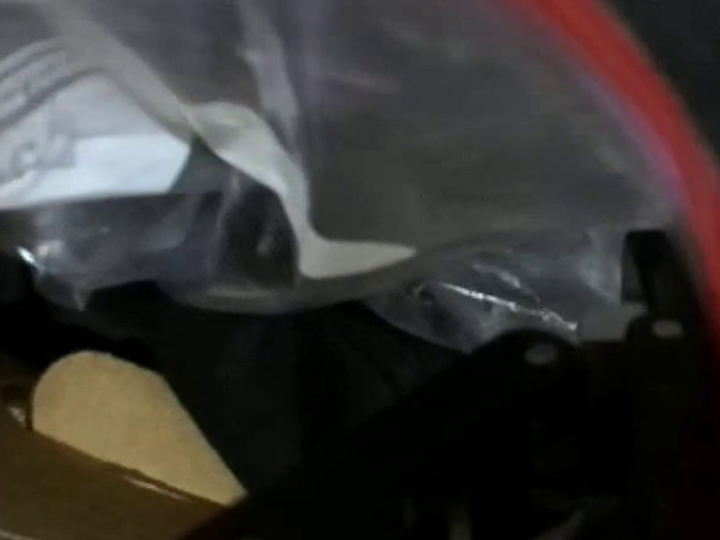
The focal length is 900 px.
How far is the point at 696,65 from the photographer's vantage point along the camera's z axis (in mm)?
270

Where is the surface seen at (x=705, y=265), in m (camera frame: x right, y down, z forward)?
(0.048, 0.000, 0.120)

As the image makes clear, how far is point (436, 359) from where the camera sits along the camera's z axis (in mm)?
282

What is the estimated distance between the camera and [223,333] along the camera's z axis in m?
0.257

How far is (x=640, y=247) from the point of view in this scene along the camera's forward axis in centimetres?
15.4

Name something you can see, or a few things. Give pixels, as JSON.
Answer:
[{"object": "printed white label", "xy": [3, 153]}]

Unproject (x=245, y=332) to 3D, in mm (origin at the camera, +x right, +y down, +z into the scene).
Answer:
(-30, 17, 259)

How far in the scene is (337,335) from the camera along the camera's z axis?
271 millimetres

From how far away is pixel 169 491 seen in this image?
24.1 centimetres

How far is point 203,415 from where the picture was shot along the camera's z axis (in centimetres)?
25.5

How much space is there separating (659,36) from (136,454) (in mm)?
187

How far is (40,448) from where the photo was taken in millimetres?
217
